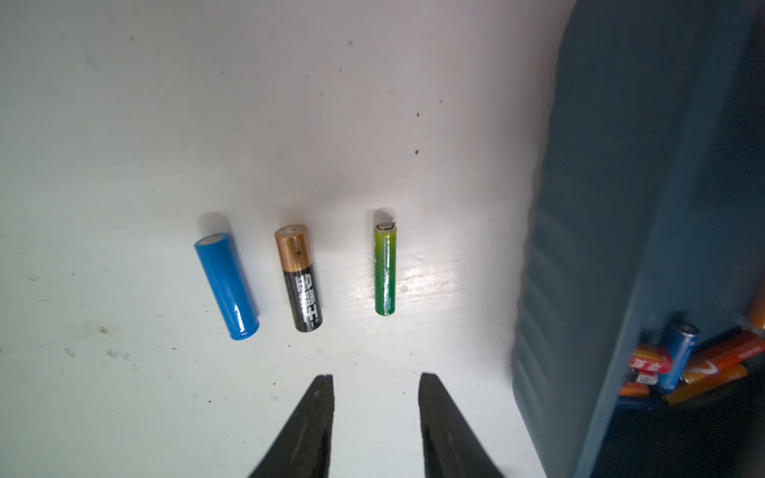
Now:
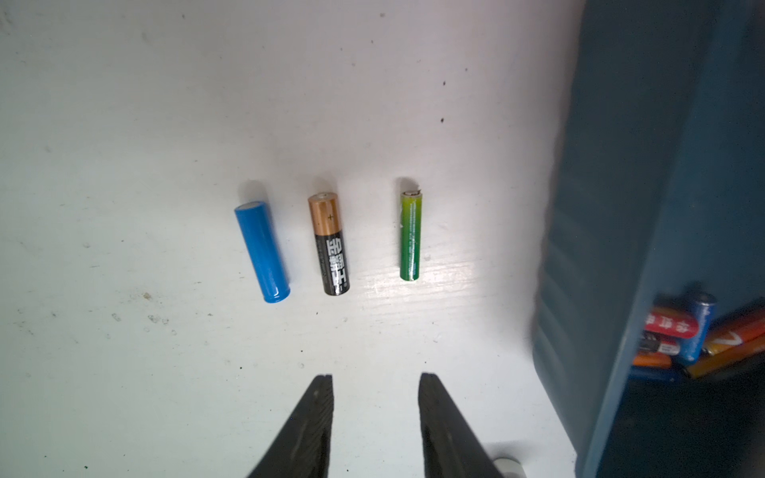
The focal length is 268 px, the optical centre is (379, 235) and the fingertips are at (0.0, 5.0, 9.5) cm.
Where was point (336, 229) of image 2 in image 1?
[306, 264]
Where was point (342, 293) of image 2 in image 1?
[313, 329]
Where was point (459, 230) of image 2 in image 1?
[436, 262]
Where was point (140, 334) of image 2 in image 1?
[98, 369]
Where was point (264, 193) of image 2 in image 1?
[228, 225]
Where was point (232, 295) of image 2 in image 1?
[198, 329]
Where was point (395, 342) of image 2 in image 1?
[372, 373]
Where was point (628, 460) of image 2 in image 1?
out of view
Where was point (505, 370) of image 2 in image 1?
[486, 399]
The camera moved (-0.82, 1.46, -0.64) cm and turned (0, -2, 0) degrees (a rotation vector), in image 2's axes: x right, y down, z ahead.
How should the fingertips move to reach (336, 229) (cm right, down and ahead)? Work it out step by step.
Same point in image 1: (306, 264)
Lens distortion: small, but non-square pixels can throw off triangulation
Estimated depth ≈ 12.5 cm
Right of the camera = (x − centre x) × depth ÷ focal length = (336 − 379) × 12.5 ÷ 268 = -2.0 cm
Down from the camera = (y − centre y) × depth ÷ focal length = (229 − 235) × 12.5 ÷ 268 = -0.3 cm
Offset = (right, down, depth) − fingertips = (-2.0, -0.3, 12.5) − (0.0, 5.0, 9.5) = (-2.0, -5.3, 3.0) cm
Between the fingers? no
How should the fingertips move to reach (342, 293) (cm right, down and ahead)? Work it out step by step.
Same point in image 1: (313, 329)
Lens distortion: small
With the camera's turn undone = (313, 329) rotated by (0, 2, 0) degrees = (323, 328)
Disparity in y = 328 − 293 = 35 px
Pixels from centre = 328 − 235 = 93 px
Depth = (focal length × move down − pixels from centre × move ahead) ÷ disparity = (268 × 1.46 − 93 × (-0.64)) ÷ 35 = (391.28 − (-59.52)) ÷ 35 = 450.8 ÷ 35 = 12.9 cm
Right of the camera ≈ -1.8 cm
Down from the camera ≈ 2.6 cm
Offset = (right, down, depth) − fingertips = (-1.8, 2.6, 12.9) − (0.0, 5.0, 9.5) = (-1.8, -2.4, 3.4) cm
Between the fingers? no
